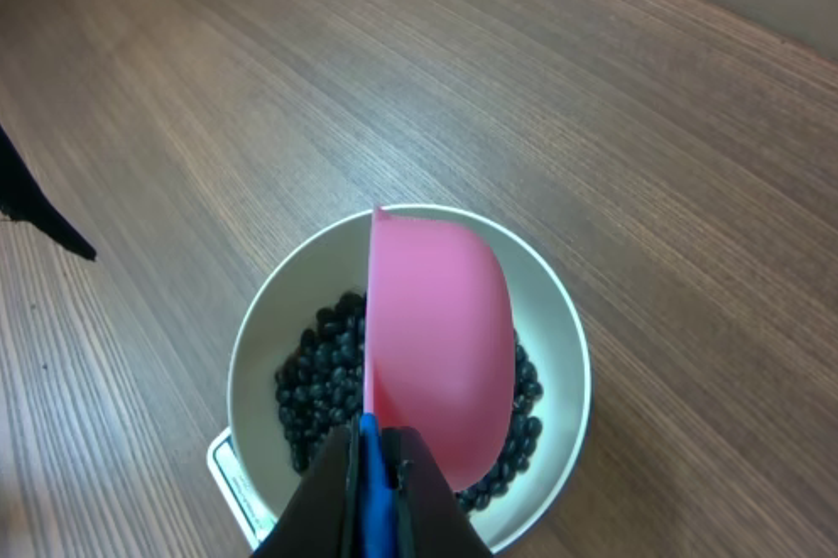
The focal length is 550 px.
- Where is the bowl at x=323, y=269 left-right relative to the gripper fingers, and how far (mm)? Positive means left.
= 30
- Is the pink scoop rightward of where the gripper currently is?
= yes
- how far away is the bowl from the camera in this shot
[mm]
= 304
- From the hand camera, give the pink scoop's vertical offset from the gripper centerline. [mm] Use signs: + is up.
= 7
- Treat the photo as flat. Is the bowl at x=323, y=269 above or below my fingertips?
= above
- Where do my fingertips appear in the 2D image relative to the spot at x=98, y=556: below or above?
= above
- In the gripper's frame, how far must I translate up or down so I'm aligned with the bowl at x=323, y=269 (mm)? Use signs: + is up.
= -64
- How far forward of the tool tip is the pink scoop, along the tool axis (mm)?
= 35
